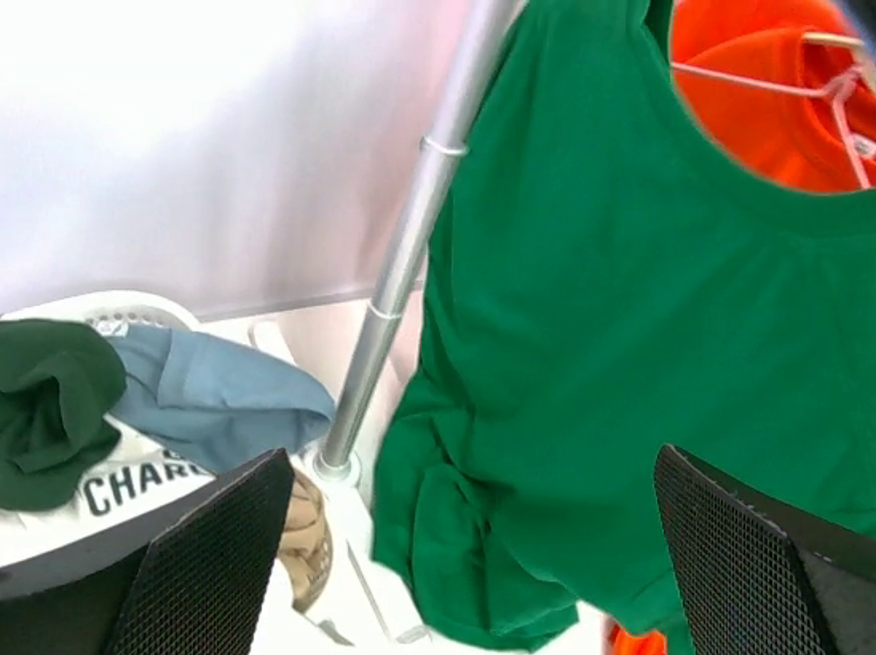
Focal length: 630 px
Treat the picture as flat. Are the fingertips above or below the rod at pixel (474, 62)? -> below
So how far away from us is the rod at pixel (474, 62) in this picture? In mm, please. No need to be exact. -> 287
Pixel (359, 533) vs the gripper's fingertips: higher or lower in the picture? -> lower
